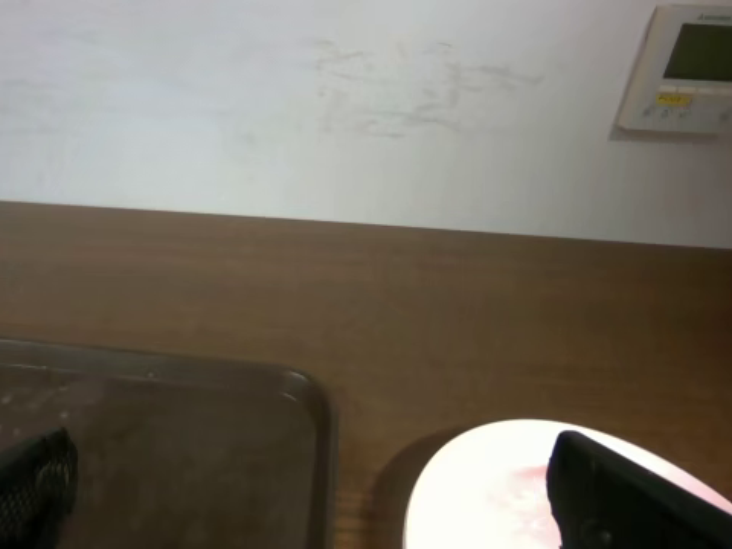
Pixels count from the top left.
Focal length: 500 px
**Question:** After a 41 centimeters push forward along its pointing axis, is the end effector still shy of the dark brown rectangular tray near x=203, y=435?
[1] Yes
[2] No
**Answer:** [2]

**Question:** After a 7 centimeters push forward along its pointing axis, is the end effector still shy of the round pale sauce-streaked plate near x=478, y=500?
[1] No
[2] Yes
**Answer:** [2]

**Question:** to point at the round pale sauce-streaked plate how must the gripper move in left right and up down
[1] 9.4 centimeters to the left, 16.1 centimeters down
[2] 9.4 centimeters to the left, 16.1 centimeters up
[3] 9.4 centimeters to the right, 16.1 centimeters down
[4] 9.4 centimeters to the right, 16.1 centimeters up
**Answer:** [3]

**Question:** so is the dark brown rectangular tray left of the tool tip or what
[1] No
[2] Yes
**Answer:** [2]

